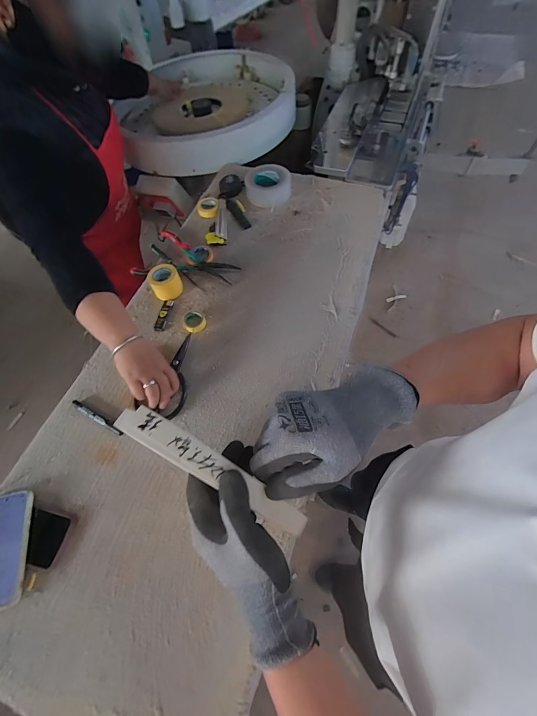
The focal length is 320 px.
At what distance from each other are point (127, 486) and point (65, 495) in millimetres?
107

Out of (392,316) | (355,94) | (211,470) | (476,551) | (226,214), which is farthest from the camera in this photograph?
(392,316)

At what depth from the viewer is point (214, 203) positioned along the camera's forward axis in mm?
883

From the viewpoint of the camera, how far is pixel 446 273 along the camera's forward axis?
2115mm

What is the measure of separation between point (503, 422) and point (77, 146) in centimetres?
90.3

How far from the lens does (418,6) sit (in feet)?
3.393

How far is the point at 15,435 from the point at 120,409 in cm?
129.4

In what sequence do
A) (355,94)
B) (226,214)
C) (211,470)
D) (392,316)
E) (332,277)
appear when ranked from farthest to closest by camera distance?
(392,316)
(355,94)
(226,214)
(332,277)
(211,470)

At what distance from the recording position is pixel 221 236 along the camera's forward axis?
81.5 cm

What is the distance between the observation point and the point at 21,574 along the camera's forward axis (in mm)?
475

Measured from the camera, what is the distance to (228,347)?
671mm

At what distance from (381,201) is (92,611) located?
3.479ft

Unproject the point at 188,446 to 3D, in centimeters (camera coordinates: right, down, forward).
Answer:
(-7.4, 8.2, 29.5)

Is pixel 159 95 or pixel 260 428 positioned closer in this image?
pixel 260 428

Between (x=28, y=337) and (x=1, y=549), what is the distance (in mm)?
1401

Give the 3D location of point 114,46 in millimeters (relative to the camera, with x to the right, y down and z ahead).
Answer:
(-866, -1754, 1790)

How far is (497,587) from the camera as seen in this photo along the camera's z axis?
0.206m

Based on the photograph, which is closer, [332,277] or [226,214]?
[332,277]

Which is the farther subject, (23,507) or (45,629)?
(23,507)

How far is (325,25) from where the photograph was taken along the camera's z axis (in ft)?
4.240

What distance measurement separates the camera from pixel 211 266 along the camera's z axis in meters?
0.764

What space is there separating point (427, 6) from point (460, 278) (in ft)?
4.774

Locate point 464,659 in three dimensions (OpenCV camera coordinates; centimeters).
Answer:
(13.0, 20.0, 21.1)
